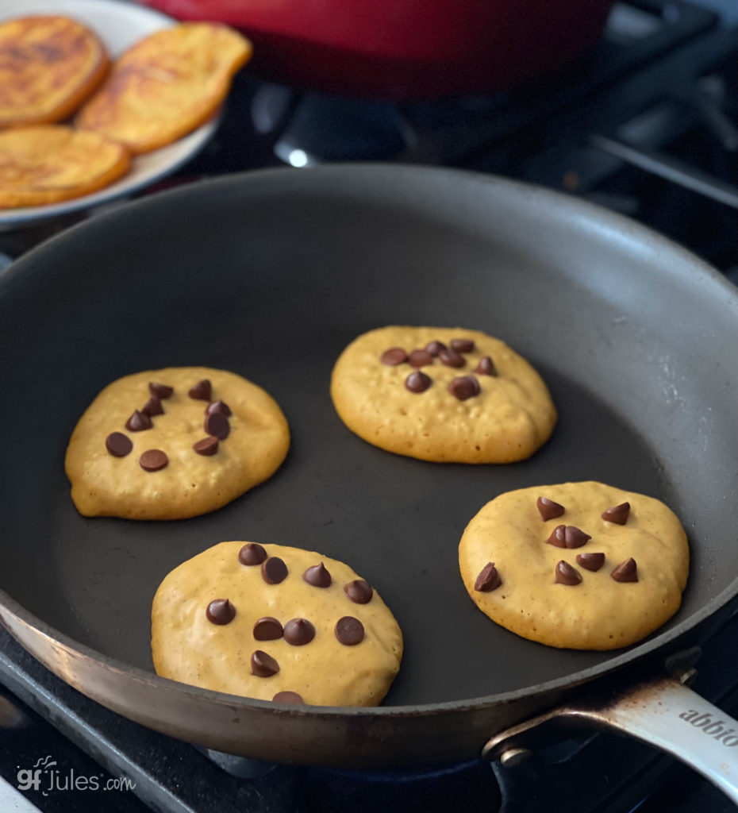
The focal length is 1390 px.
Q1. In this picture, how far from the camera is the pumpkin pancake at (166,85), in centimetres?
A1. 64.4 centimetres.

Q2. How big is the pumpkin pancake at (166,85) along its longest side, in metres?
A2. 0.085 metres, roughly.

